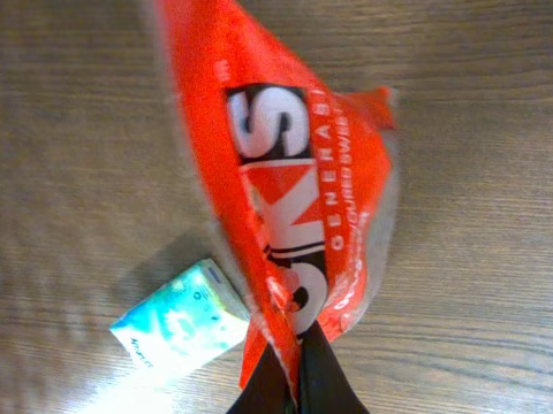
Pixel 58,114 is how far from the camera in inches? About 10.5in from the camera.
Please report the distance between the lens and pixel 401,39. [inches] The depth is 8.1in.
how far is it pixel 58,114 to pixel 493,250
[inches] Looks like 11.6in.
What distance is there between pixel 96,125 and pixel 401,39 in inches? Close to 8.0in.
